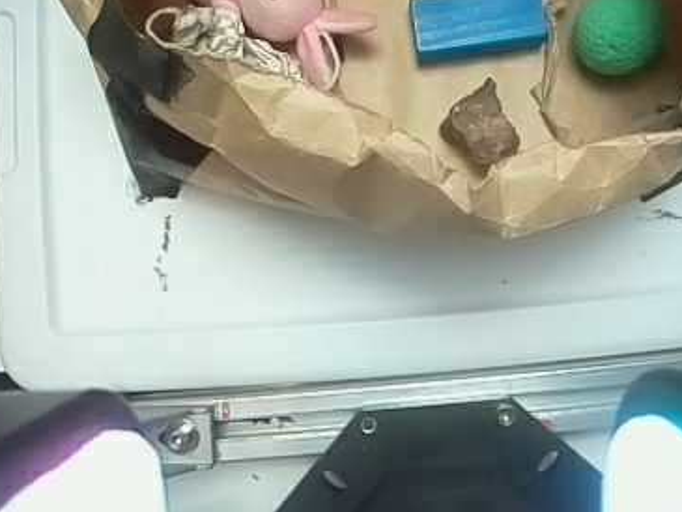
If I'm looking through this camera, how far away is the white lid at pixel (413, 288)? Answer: Approx. 29.0 centimetres
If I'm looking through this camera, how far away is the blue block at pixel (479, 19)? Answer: Approx. 27.6 centimetres
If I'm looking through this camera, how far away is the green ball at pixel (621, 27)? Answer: Approx. 25.3 centimetres
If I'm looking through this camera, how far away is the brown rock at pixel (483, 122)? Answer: Approx. 26.5 centimetres
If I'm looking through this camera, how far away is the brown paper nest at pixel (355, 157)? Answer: Approx. 18.7 centimetres
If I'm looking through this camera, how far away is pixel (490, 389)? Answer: Approx. 28.8 centimetres
